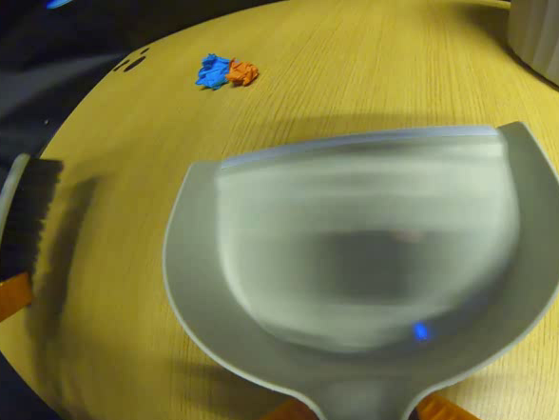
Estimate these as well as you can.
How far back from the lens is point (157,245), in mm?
about 213 mm

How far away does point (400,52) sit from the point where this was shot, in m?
about 0.232 m

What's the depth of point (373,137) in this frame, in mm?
about 164 mm

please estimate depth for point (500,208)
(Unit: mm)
about 130 mm

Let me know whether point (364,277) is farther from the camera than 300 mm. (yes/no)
no

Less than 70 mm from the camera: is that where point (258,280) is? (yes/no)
no

